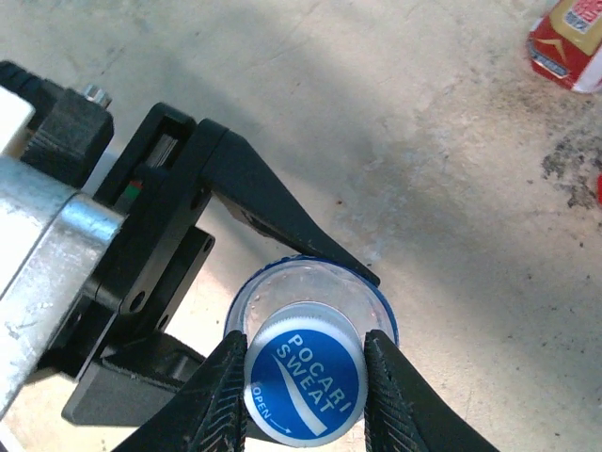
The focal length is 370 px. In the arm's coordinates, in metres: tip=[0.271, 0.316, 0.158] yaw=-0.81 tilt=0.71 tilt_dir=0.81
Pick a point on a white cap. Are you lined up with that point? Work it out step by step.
White cap: pixel (306, 374)
Spot straight below the gripper: (306, 349)
Error right in the picture: about 0.001 m
Error up in the picture: about -0.004 m
Picture right, in the arm's axes = (cos(yaw), sin(yaw)) = (cos(-0.81), sin(-0.81)) = (0.689, -0.724)
Picture up, in the arm's axes = (-sin(yaw), cos(yaw)) = (0.724, 0.689)
Move = error right * picture right + error up * picture up = 0.001 * (0.689, -0.724) + (-0.004) * (0.724, 0.689) = (-0.002, -0.003) m
New position = tip + move = (0.271, 0.316) + (-0.002, -0.003) = (0.269, 0.313) m
Distance to move = sqrt((-0.002)^2 + (-0.003)^2) = 0.004 m
Lined up (within 0.02 m)? 0.004 < 0.02, so yes
